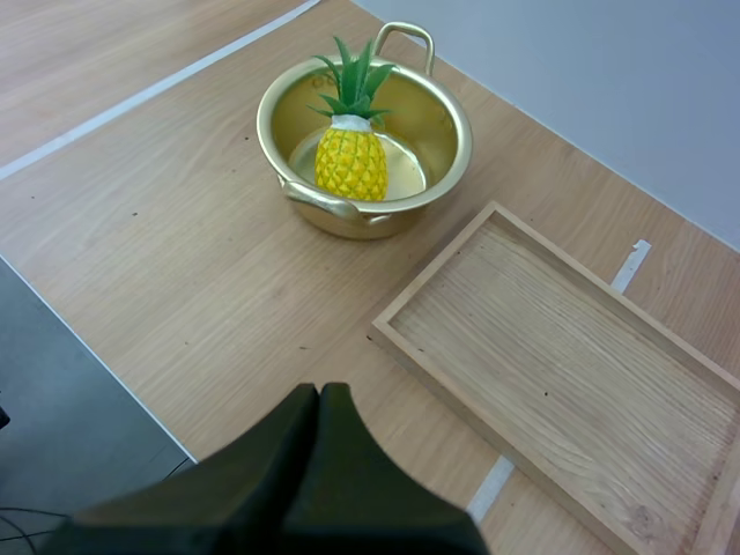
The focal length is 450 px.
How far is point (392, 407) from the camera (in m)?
0.317
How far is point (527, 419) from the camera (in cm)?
31.6
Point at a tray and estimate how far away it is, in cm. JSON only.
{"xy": [555, 348], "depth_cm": 34.4}
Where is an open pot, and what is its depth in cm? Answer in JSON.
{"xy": [393, 219], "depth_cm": 34.0}
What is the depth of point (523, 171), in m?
0.439
